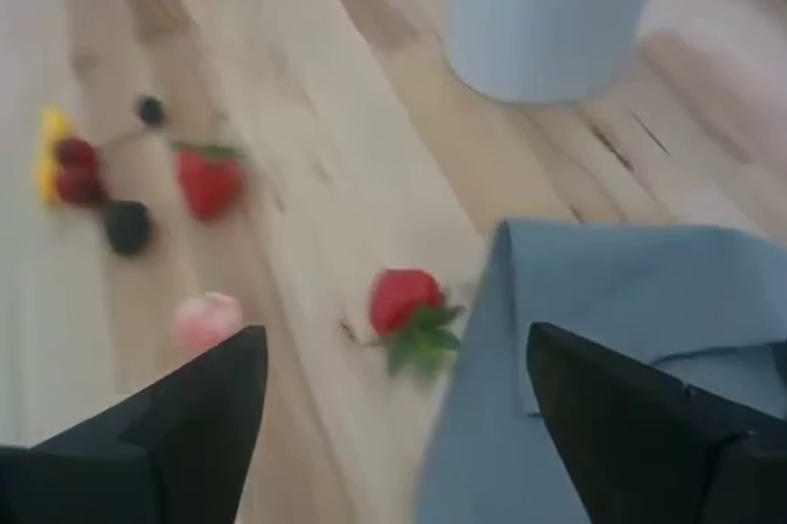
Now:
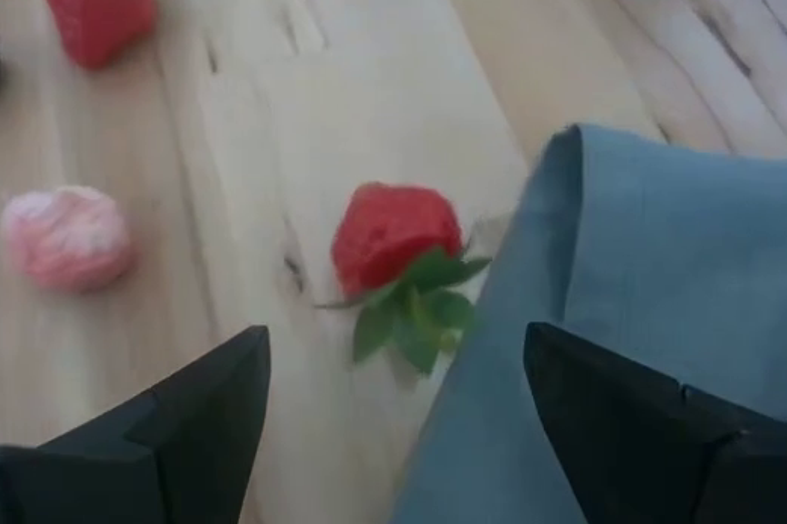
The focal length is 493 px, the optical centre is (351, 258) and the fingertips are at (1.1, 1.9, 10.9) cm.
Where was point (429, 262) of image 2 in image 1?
[422, 312]
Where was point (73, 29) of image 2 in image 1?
[197, 199]
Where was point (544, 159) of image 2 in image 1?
[494, 240]
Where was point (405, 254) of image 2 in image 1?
[407, 309]
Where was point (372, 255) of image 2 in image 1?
[389, 312]
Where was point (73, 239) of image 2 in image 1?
[217, 324]
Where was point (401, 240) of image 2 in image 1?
[404, 301]
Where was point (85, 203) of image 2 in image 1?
[221, 302]
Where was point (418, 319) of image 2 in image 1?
[422, 348]
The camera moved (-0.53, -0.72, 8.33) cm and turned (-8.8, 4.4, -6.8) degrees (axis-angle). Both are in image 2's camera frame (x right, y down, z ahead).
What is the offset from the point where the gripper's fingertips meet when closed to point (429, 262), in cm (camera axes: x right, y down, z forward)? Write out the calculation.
Match in image 1: (422, 312)
Lens distortion: small
With the camera's turn undone = (422, 312) rotated by (8.8, -4.4, 6.8) degrees = (381, 242)
Shift in x = 381 - 429 = -48 px
Pixels from centre = 381 - 351 = 30 px
Depth = (focal length * move right - pixels from centre * move ahead) / shift = (493 * (-0.53) - 30 * 8.33) / (-48) = (-261.29 - 249.9) / (-48) = -511.19 / (-48) = 10.6 cm
Right of the camera = (x - centre x) * depth / focal length = (429 - 351) * 10.6 / 493 = 1.7 cm
Down from the camera = (y - centre y) * depth / focal length = (262 - 258) * 10.6 / 493 = 0.1 cm
From the fingertips = (right, down, depth) - fingertips = (1.7, 0.1, 10.6) - (1.1, 1.9, 10.9) = (0.6, -1.8, -0.3) cm
Would closing now pinch that exact spot? maybe
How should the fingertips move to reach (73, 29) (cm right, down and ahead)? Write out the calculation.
Match in image 1: (197, 199)
Lens distortion: small
With the camera's turn undone = (197, 199) rotated by (8.8, -4.4, 6.8) degrees = (162, 96)
Shift in x = 162 - 73 = 89 px
Pixels from centre = 162 - 351 = -189 px
Depth = (focal length * move right - pixels from centre * move ahead) / shift = (493 * (-0.53) - (-189) * 8.33) / 89 = (-261.29 - (-1574.37)) / 89 = 1313.08 / 89 = 14.8 cm
Right of the camera = (x - centre x) * depth / focal length = (73 - 351) * 14.8 / 493 = -8.3 cm
Down from the camera = (y - centre y) * depth / focal length = (29 - 258) * 14.8 / 493 = -6.9 cm
From the fingertips = (right, down, depth) - fingertips = (-8.3, -6.9, 14.8) - (1.1, 1.9, 10.9) = (-9.4, -8.8, 3.9) cm
Would closing now pinch that exact spot? no
